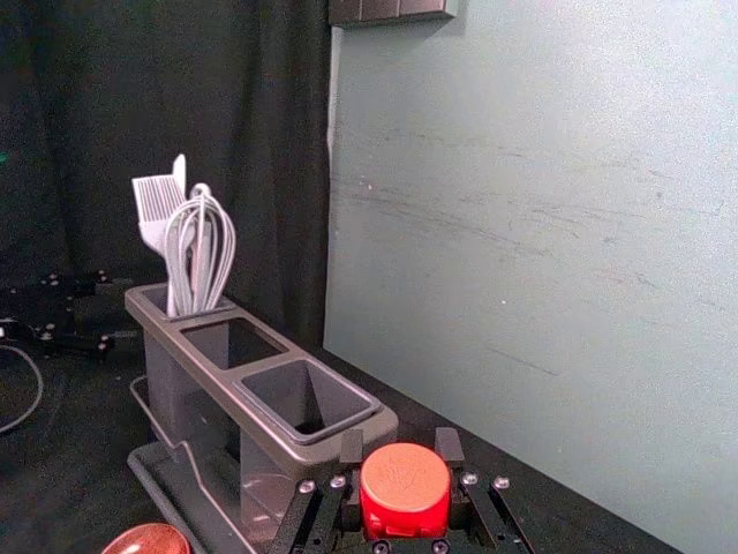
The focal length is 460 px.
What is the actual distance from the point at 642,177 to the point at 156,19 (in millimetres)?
776

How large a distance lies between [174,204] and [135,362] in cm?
29.4

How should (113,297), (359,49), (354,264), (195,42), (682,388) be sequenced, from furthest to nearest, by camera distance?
(354,264) → (359,49) → (195,42) → (113,297) → (682,388)

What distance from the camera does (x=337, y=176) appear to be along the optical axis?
969 mm

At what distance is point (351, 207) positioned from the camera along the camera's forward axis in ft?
3.137

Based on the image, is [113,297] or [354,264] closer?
[113,297]

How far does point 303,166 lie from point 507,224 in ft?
1.439

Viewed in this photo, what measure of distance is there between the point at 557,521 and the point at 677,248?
0.394 meters

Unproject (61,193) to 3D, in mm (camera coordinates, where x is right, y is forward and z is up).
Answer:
(-500, 734, 138)

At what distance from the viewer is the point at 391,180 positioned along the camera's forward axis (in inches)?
34.32

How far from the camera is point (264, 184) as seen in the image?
3.019 ft

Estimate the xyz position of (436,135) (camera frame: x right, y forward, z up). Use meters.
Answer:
(0.118, 0.787, 0.247)

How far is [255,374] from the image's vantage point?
0.246 meters

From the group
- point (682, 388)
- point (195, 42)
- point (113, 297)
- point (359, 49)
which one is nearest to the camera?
point (682, 388)

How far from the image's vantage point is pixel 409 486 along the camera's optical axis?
0.121 meters

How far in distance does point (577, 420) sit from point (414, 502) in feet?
2.270

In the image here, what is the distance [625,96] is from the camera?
586mm

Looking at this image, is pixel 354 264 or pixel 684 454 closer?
pixel 684 454

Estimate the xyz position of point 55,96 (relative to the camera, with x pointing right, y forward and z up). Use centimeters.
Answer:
(-48.0, 69.1, 28.0)

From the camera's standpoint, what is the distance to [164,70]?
0.765 metres

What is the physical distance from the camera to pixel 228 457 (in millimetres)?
389

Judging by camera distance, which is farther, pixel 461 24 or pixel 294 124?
pixel 294 124

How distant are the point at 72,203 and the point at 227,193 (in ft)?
0.870
